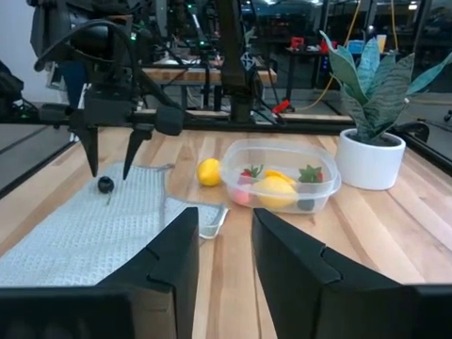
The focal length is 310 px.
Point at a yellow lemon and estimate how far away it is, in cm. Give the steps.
Pixel: (208, 169)
Edges: (208, 158), (208, 185)
Apparent size = 185 − 158 = 27 px
True size ≈ 4.2 cm
Distance from the camera = focal length × true size / apparent size = 310 × 4.2 / 27 = 48.2 cm
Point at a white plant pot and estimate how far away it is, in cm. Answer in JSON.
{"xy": [369, 163], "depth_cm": 46.7}
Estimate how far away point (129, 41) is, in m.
0.37
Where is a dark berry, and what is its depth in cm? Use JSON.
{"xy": [105, 183], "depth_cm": 45.0}
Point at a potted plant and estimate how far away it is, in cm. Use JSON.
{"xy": [378, 86], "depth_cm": 42.2}
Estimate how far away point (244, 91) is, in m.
0.71
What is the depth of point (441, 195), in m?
0.47
